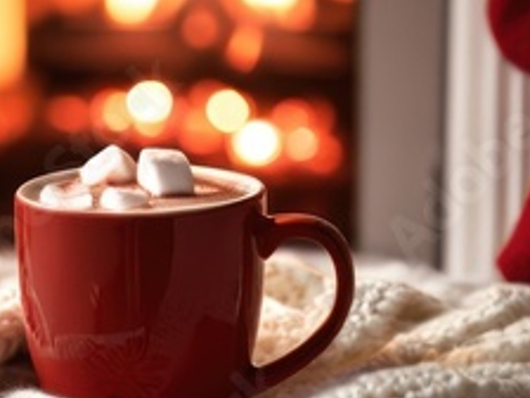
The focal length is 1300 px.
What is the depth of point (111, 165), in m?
0.63
